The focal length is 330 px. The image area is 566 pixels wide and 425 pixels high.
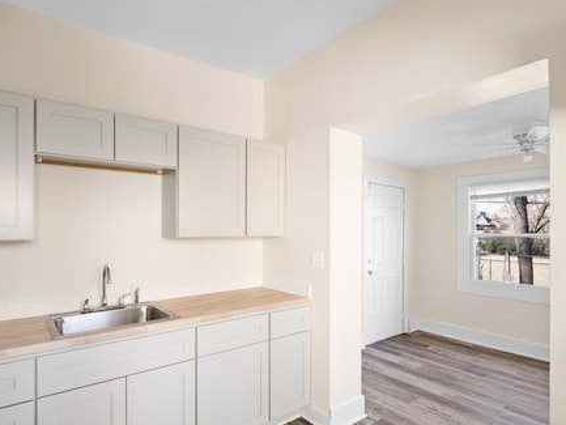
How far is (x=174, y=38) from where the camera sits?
237cm

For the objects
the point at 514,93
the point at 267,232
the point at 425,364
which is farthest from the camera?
the point at 425,364

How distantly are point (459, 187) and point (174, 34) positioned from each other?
4027 millimetres

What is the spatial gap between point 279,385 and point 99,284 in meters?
1.40

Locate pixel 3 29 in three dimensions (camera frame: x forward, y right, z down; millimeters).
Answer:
(1938, -1610, -1042)

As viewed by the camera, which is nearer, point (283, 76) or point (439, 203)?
point (283, 76)

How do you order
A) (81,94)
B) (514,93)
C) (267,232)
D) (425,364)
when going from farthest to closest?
(425,364) → (267,232) → (81,94) → (514,93)

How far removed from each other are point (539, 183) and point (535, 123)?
1529 mm

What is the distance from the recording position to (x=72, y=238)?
2056 mm

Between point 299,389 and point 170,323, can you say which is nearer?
point 170,323

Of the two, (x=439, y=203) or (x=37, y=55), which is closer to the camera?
(x=37, y=55)

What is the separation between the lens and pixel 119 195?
2254 millimetres

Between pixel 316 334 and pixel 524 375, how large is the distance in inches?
98.3

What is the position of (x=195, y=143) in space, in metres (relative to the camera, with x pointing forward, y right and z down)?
(2.33, -0.61, -0.47)

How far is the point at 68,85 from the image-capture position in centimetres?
213

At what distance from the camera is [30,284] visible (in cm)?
190

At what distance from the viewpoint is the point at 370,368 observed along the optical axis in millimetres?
3539

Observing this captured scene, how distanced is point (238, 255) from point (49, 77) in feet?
5.83

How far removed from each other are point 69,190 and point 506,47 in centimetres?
246

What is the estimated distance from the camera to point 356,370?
2530mm

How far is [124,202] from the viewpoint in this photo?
7.46 feet

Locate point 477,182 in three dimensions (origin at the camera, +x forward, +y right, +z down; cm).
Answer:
(448, 254, -37)

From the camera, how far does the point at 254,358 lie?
2161 mm
